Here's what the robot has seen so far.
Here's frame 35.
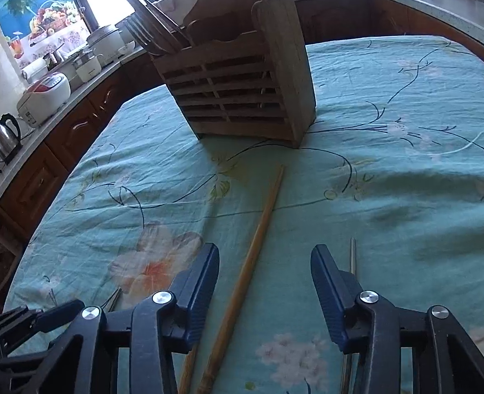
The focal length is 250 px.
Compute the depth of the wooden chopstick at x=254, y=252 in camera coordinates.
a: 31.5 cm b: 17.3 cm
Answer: b
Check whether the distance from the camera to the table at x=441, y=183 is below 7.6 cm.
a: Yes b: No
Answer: b
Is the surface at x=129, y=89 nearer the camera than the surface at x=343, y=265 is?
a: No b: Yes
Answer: a
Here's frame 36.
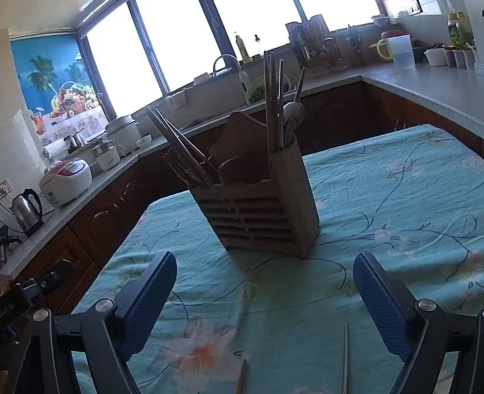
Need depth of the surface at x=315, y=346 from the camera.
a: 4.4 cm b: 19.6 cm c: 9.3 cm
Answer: b
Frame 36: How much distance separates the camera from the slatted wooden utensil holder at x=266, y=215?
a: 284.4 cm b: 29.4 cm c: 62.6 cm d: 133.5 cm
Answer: b
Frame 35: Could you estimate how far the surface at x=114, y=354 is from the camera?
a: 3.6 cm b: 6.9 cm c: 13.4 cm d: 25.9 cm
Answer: b
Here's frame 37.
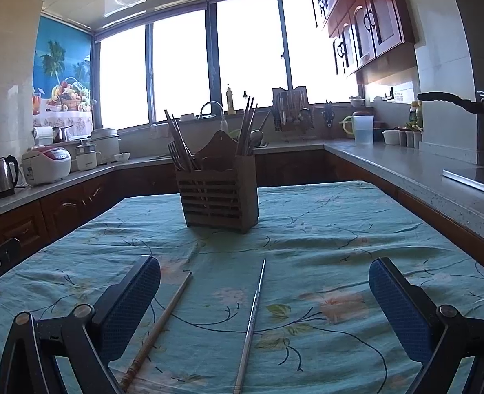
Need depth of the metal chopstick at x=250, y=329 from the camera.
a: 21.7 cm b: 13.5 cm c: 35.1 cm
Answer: a
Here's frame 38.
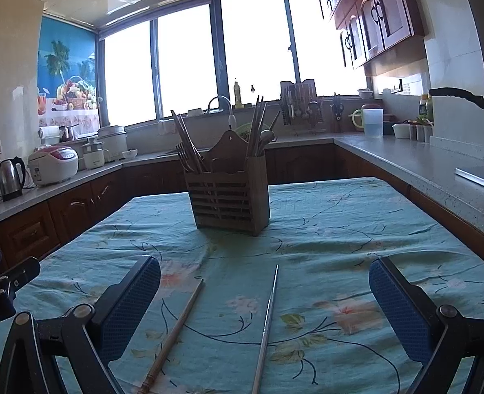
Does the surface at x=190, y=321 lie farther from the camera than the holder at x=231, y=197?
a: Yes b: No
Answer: b
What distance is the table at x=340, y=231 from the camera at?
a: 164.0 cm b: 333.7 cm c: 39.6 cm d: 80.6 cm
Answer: c
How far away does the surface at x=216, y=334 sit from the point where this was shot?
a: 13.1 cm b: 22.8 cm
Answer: b
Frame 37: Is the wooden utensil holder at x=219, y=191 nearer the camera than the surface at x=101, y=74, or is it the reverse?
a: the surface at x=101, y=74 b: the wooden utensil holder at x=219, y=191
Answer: b
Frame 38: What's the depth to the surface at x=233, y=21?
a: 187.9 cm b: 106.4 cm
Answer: a
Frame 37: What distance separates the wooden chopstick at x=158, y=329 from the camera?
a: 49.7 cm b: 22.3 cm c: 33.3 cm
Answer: b
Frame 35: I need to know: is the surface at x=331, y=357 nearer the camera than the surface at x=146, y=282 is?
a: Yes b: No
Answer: a
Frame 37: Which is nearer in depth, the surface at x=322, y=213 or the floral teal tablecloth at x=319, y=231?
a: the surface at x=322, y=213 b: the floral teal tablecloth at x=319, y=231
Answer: b
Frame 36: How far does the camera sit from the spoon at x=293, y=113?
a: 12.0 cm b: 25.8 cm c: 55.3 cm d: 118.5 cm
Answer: b
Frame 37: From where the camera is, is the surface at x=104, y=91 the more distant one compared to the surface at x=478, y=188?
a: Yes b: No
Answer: a
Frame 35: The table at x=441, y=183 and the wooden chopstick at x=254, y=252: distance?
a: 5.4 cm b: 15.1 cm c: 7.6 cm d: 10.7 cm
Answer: b
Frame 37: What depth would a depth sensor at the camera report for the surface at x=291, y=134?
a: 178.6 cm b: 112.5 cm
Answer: a
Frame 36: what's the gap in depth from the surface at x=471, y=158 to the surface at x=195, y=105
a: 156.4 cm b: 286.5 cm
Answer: a
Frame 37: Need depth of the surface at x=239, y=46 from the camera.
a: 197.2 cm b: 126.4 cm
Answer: a
